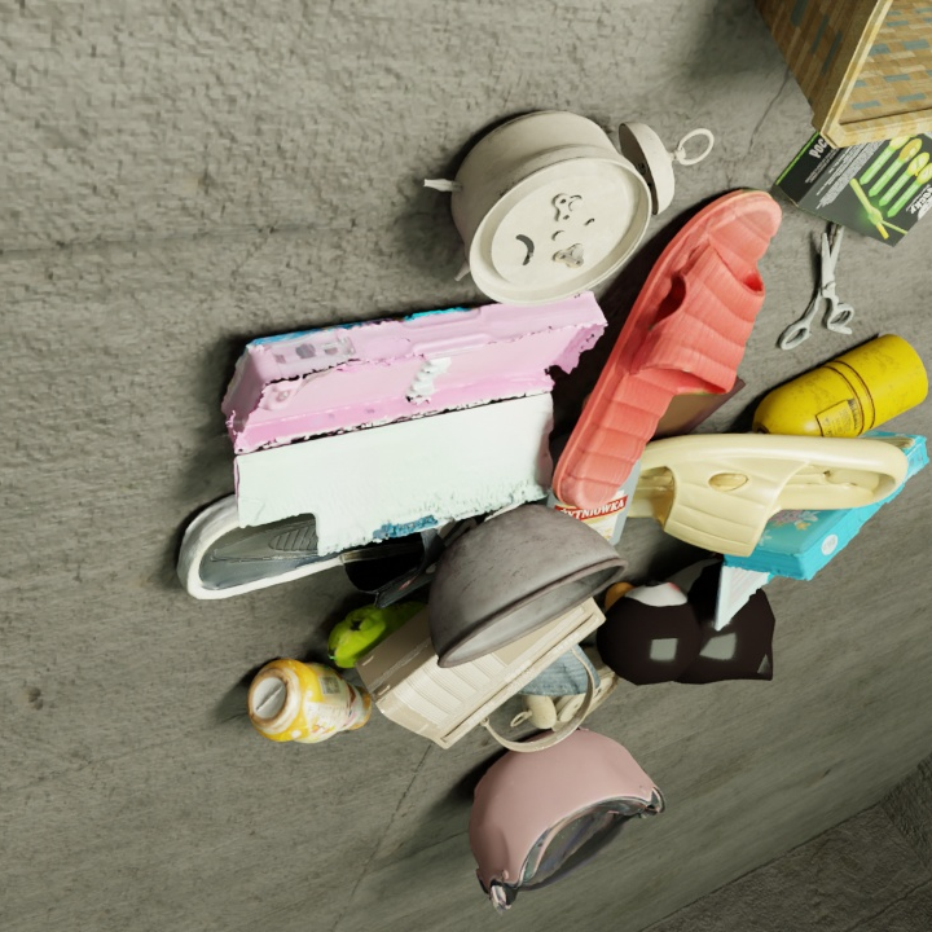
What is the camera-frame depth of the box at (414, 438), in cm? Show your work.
Edge pixels: (221, 402), (594, 346)
Real size across the line of sight ≈ 23.0 cm
Size in the image = sqrt((594 - 221)^2 + (402 - 346)^2) = 377 px
Focal length ≈ 1190 px
Depth = focal length * real size / size in the image = 1190 * 23.0 / 377 = 72.6 cm
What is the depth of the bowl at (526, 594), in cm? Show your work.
Edge pixels: (431, 643), (609, 542)
Real size across the line of sight ≈ 13.9 cm
Size in the image = sqrt((609 - 431)^2 + (643 - 542)^2) = 205 px
Depth = focal length * real size / size in the image = 1190 * 13.9 / 205 = 80.7 cm
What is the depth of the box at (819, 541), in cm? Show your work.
Edge pixels: (713, 622), (925, 437)
Real size across the line of sight ≈ 26.5 cm
Size in the image = sqrt((925 - 713)^2 + (622 - 437)^2) = 281 px
Depth = focal length * real size / size in the image = 1190 * 26.5 / 281 = 112.2 cm
